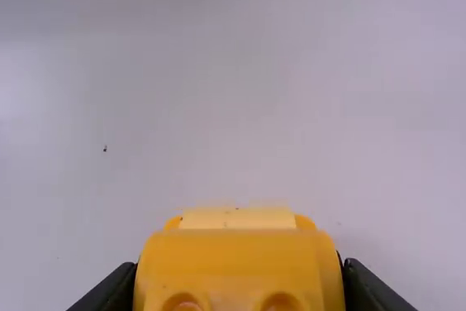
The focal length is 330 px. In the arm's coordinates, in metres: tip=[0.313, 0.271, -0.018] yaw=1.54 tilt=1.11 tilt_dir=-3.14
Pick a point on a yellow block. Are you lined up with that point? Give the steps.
Yellow block: pixel (253, 289)
Spot straight below the gripper: (238, 279)
Gap right in the image ≈ 0.005 m
Gap up in the image ≈ -0.011 m
Image right, in the arm's axes = (cos(yaw), sin(yaw)) = (cos(1.54), sin(1.54)) = (0.031, 1.000)
Image up, in the arm's axes = (-sin(yaw), cos(yaw)) = (-1.000, 0.031)
Move = gap right × image right + gap up × image up = 0.005 × (0.031, 1.000) + (-0.011) × (-1.000, 0.031) = (0.011, 0.005) m
Goal = tip + move = (0.313, 0.271) + (0.011, 0.005) = (0.324, 0.276) m
Distance to move = √(0.011² + 0.005²) = 0.012 m
Lined up (within 0.02 m)? 0.012 < 0.02, so yes
